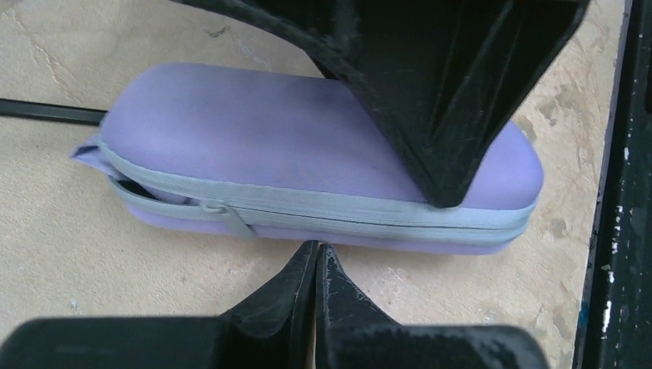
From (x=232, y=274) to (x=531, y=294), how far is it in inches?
6.43

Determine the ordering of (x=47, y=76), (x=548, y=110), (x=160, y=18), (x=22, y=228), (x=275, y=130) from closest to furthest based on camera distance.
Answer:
(x=275, y=130)
(x=22, y=228)
(x=47, y=76)
(x=160, y=18)
(x=548, y=110)

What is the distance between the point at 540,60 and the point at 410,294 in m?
0.126

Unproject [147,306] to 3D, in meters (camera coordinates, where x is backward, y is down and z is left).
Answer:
(-0.157, 0.053, 0.078)

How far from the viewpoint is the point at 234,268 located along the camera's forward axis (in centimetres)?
16.9

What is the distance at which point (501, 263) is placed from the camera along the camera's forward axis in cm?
19.8

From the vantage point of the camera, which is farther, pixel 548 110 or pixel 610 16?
pixel 610 16

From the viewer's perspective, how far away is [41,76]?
7.04 inches

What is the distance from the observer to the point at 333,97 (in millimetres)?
141

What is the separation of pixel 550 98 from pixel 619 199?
8.0 centimetres

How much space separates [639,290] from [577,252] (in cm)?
4.2

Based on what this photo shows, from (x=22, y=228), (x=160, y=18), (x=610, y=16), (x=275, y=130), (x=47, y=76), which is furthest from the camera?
(x=610, y=16)

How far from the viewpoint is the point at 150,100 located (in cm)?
13.3

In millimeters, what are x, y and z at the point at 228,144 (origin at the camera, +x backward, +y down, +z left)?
(-129, -14, 35)

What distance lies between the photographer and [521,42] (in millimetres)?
96

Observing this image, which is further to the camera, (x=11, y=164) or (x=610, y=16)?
(x=610, y=16)

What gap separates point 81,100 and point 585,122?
0.308m

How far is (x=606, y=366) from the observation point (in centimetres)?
18.8

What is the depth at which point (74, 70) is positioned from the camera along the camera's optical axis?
0.183 metres

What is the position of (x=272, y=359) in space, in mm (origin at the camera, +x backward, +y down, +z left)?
(-45, 22, 7)

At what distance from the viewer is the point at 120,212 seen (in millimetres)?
167

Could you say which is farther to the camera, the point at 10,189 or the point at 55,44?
the point at 55,44
